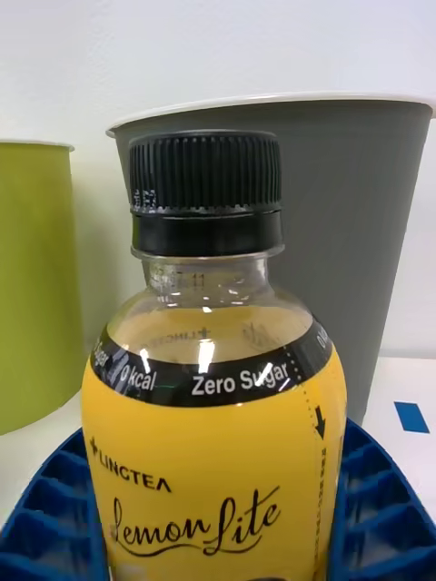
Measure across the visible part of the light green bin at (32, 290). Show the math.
Physical span ≈ 23.2 cm
Opposite edges: (43, 142), (43, 418)
Span in pixels = 418 − 142 = 276 px
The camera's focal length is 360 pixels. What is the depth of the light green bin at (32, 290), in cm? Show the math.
Depth = focal length × physical span / span in pixels = 360 × 23.2 / 276 = 30.3 cm
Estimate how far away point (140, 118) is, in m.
0.171
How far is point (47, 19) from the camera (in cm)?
32.8
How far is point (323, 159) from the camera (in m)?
0.158
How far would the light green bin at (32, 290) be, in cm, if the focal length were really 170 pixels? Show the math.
Depth = focal length × physical span / span in pixels = 170 × 23.2 / 276 = 14.3 cm
